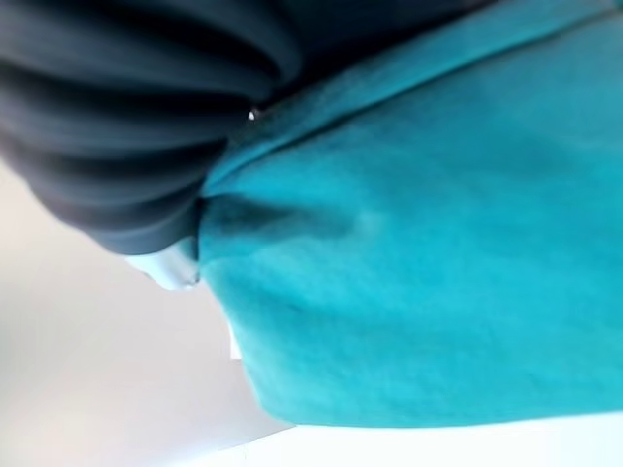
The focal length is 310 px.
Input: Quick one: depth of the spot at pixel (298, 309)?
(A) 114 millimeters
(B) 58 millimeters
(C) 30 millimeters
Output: (A)
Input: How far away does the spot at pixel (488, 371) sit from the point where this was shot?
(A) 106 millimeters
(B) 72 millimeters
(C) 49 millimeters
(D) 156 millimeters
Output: (A)
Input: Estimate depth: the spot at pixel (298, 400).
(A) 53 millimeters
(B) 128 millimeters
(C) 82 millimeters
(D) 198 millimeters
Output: (B)
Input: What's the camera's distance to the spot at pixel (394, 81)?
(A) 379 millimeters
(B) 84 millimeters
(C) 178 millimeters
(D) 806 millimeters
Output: (B)
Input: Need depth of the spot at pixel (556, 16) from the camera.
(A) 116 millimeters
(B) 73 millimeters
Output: (B)
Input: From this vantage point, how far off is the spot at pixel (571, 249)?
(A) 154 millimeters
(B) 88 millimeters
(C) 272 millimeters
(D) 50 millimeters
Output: (B)
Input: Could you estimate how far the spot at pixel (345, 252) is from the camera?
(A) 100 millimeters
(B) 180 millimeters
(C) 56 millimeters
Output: (A)
